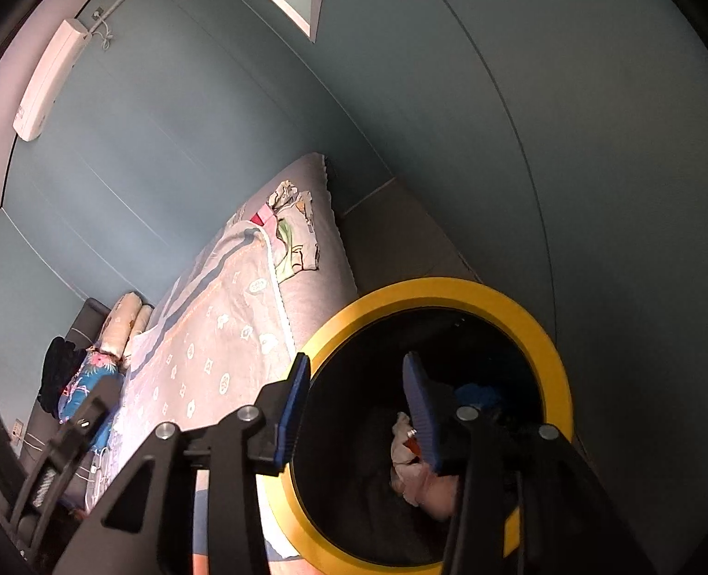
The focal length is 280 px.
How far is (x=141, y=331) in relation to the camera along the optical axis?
1699 millimetres

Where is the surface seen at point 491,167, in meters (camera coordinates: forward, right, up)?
(0.271, 0.153, 0.134)

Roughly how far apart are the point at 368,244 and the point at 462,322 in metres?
1.195

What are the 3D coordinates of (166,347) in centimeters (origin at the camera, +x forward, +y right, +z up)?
(88.4, -70.7, -22.5)

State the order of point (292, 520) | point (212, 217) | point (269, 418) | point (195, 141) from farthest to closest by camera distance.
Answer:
point (212, 217) → point (195, 141) → point (292, 520) → point (269, 418)

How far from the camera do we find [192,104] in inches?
46.63

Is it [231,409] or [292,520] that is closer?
[292,520]

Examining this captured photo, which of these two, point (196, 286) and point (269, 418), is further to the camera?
point (196, 286)

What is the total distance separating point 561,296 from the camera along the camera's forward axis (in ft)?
0.916

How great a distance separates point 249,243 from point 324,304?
1.288 ft

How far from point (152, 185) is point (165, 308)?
818mm

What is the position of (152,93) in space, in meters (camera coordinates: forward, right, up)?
(1.055, -1.205, 1.147)

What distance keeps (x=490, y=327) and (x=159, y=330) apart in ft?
4.193

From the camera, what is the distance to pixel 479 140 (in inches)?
9.83

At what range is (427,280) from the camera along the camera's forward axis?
10.30 inches

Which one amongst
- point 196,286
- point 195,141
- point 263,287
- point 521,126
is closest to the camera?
point 521,126

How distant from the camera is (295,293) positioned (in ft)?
1.855

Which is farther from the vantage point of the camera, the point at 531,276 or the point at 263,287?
the point at 263,287

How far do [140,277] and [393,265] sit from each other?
198.7cm

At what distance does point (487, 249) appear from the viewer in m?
0.551

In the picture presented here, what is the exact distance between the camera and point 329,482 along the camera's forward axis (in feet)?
0.838

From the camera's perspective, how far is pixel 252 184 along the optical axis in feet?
5.213

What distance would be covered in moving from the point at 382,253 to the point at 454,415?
4.093 ft
